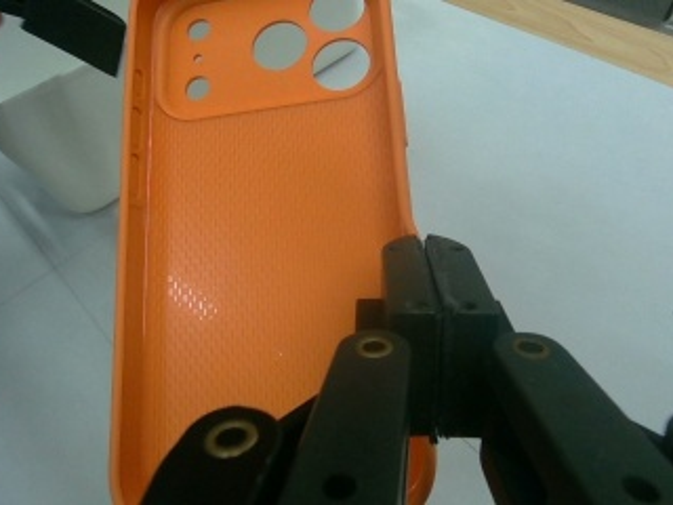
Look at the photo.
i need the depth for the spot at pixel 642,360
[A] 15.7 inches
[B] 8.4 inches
[B]
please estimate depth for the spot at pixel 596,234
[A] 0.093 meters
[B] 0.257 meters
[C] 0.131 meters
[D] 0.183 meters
[B]
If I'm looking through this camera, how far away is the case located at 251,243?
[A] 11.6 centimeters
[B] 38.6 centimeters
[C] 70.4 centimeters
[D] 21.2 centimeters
[A]
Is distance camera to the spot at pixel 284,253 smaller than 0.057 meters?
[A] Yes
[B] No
[B]
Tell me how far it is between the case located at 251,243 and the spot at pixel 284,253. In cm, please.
0.9 centimeters
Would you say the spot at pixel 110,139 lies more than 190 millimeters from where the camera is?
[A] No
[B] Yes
[B]
